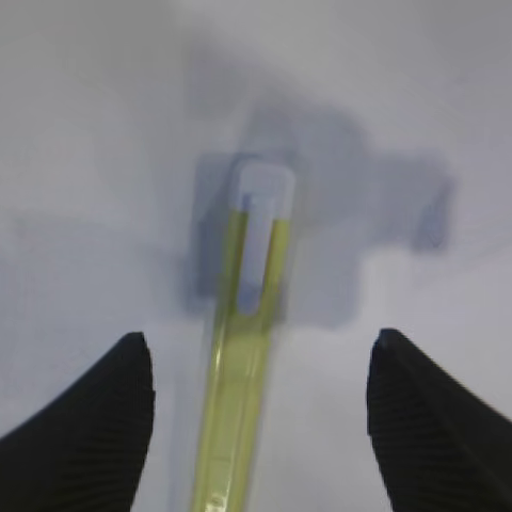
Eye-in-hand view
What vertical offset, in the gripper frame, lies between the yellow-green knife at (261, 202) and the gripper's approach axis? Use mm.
30 mm up
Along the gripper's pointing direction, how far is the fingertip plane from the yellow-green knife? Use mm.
14 mm
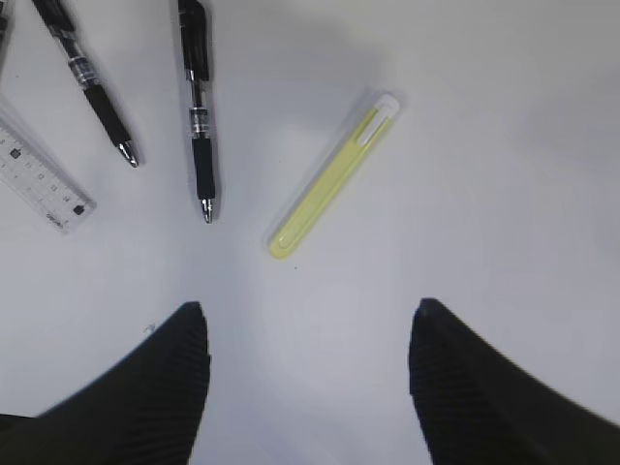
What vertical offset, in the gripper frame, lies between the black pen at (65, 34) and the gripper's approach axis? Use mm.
52 mm up
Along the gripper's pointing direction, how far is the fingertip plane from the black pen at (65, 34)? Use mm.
216 mm
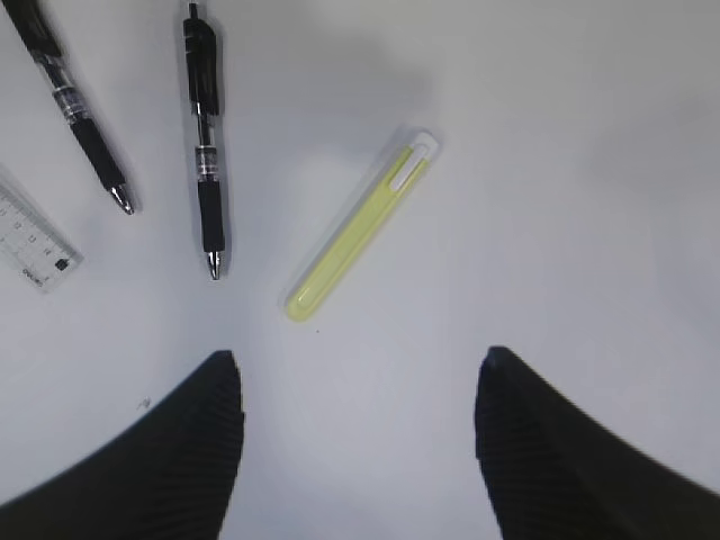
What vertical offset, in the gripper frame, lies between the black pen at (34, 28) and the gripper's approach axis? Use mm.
58 mm up
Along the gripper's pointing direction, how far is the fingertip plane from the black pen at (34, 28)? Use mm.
215 mm
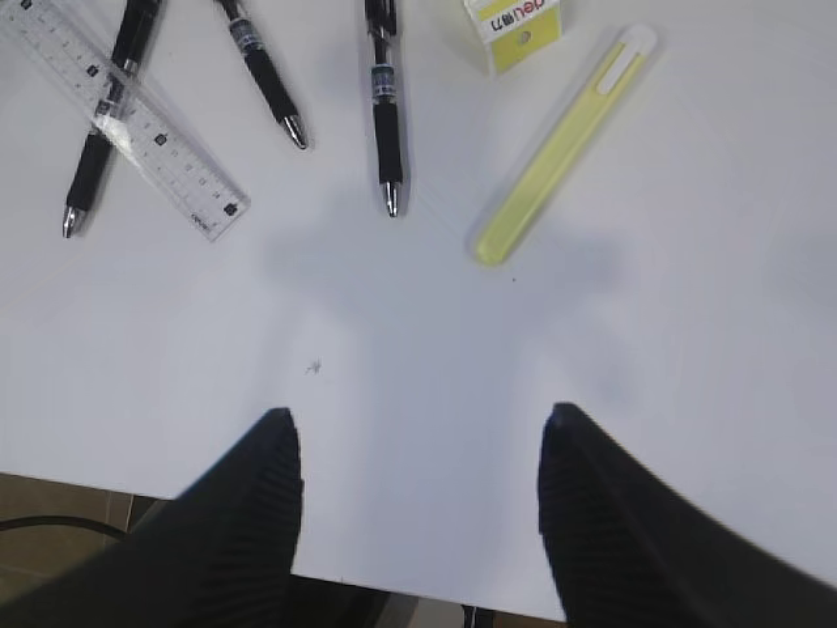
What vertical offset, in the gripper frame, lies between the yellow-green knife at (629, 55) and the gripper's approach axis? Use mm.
49 mm up
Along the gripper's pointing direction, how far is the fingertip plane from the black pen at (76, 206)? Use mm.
221 mm
